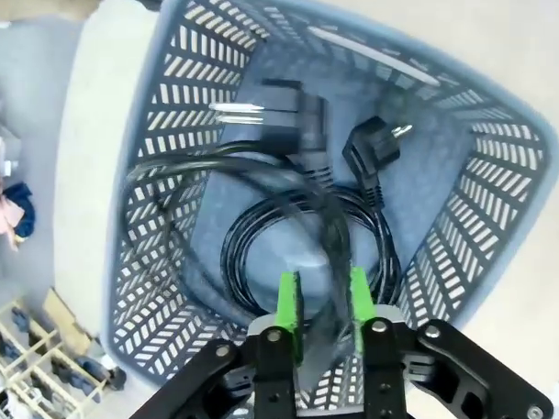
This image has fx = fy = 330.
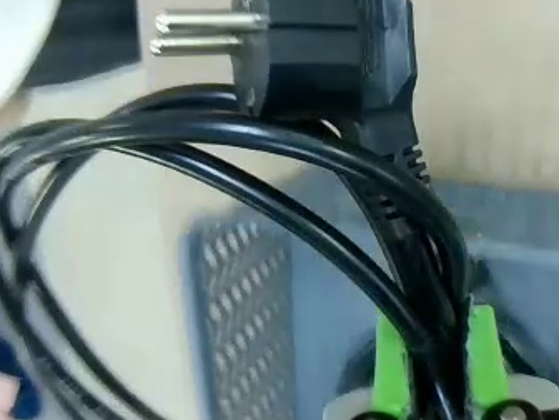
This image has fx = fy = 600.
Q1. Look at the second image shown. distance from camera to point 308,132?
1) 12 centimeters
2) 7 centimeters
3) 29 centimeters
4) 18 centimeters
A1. 1

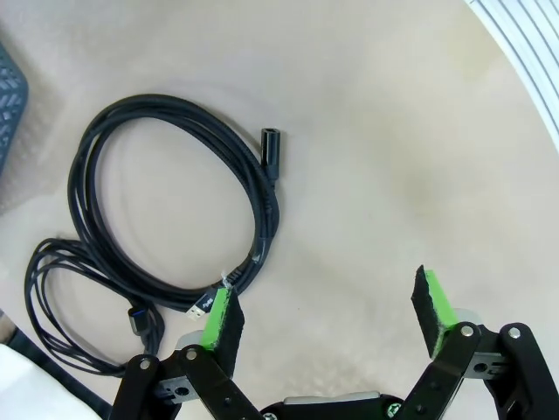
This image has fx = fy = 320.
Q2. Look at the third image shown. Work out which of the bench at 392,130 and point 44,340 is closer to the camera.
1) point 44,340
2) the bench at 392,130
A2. 2

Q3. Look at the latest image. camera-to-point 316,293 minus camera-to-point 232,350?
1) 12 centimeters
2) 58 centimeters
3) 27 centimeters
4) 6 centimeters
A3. 1

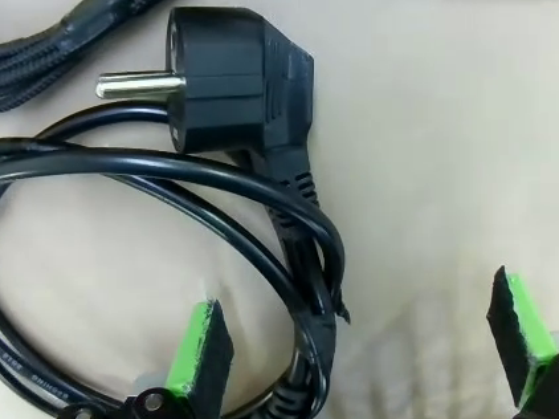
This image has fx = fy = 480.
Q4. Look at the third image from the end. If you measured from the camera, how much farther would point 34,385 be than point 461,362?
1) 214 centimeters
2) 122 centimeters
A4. 1

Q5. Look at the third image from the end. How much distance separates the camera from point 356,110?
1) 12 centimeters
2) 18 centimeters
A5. 1

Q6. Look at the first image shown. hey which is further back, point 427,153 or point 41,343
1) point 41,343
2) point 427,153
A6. 1

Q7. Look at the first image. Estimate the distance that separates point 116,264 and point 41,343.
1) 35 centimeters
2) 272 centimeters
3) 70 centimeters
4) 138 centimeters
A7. 2

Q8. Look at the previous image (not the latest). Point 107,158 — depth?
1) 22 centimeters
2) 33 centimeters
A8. 1

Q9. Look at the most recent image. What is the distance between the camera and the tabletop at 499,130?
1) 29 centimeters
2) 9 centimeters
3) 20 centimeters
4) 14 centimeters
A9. 4

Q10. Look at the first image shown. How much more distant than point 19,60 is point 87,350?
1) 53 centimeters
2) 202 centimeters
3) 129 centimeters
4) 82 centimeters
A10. 1

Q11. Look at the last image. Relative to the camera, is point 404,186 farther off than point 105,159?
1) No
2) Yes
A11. 2

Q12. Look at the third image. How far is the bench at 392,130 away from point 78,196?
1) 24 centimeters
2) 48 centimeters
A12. 1

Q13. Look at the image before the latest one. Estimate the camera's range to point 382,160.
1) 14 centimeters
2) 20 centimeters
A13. 2

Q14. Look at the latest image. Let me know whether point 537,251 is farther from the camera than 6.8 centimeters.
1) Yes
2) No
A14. 1

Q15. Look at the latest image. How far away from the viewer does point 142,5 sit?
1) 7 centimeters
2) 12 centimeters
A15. 2

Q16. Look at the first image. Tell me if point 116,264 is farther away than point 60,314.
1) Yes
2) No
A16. 2

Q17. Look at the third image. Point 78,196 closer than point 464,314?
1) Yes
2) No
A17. 2

